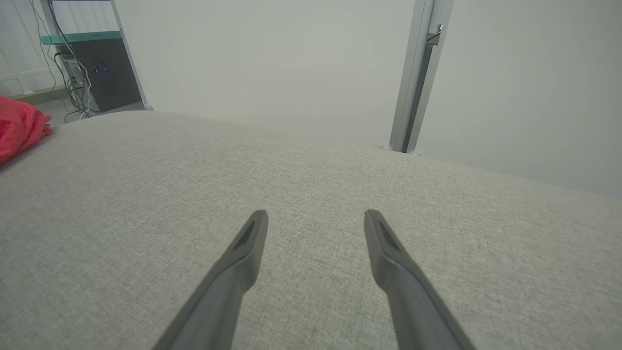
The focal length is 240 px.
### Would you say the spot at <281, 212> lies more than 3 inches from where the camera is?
yes

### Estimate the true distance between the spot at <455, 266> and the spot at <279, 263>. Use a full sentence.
The distance separating the spot at <455, 266> and the spot at <279, 263> is roughly 3.9 inches.

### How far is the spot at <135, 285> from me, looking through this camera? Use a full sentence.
The distance between the lens and the spot at <135, 285> is 4.8 inches.

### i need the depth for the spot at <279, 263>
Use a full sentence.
The spot at <279, 263> lies at roughly 5.3 inches from the camera.

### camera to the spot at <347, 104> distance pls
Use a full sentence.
The distance between the lens and the spot at <347, 104> is 23.7 inches.

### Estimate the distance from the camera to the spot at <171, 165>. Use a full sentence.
Looking through the camera, the spot at <171, 165> is about 9.2 inches away.

